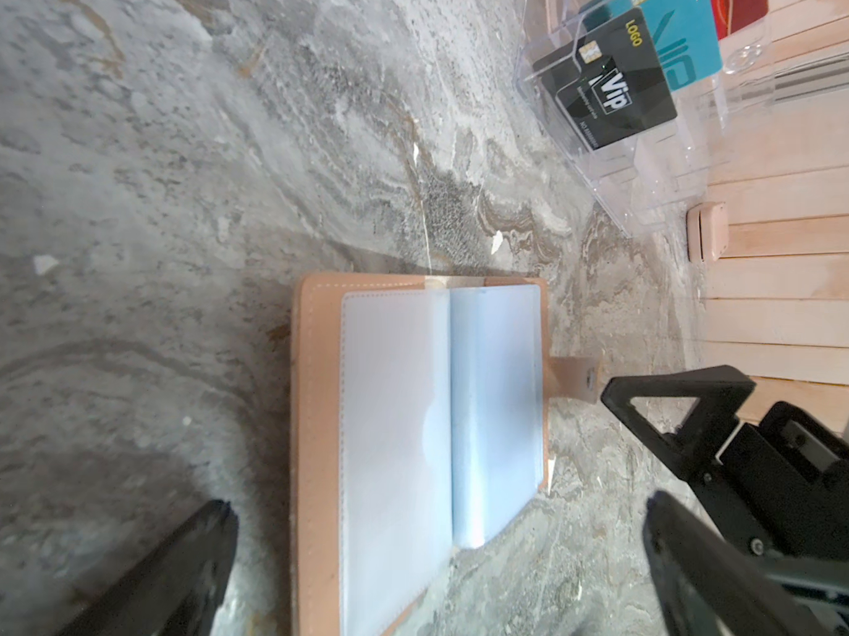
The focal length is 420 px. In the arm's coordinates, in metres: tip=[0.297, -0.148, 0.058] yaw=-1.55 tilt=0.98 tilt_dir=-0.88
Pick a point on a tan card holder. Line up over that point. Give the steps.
Tan card holder: at (395, 443)
Spot straight below the gripper: (359, 480)
Offset right in the picture ~ 0.014 m
Offset up in the picture ~ 0.006 m
Picture right, in the arm's axes = (cos(yaw), sin(yaw)) = (cos(-1.55), sin(-1.55)) = (0.021, -1.000)
Picture up, in the arm's axes = (-sin(yaw), cos(yaw)) = (1.000, 0.021)
Move = offset right * picture right + offset up * picture up = 0.014 * (0.021, -1.000) + 0.006 * (1.000, 0.021) = (0.006, -0.014) m
Goal = tip + move = (0.297, -0.148) + (0.006, -0.014) = (0.303, -0.162) m
Distance to move = sqrt(0.006**2 + (-0.014)**2) = 0.015 m
Lined up to begin with (within 0.02 m)? 0.015 < 0.02, so yes
